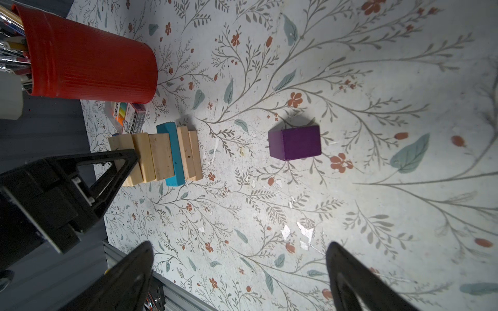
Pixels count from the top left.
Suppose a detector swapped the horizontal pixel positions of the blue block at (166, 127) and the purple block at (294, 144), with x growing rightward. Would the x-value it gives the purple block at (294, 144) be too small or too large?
too small
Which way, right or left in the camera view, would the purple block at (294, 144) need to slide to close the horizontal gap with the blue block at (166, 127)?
left
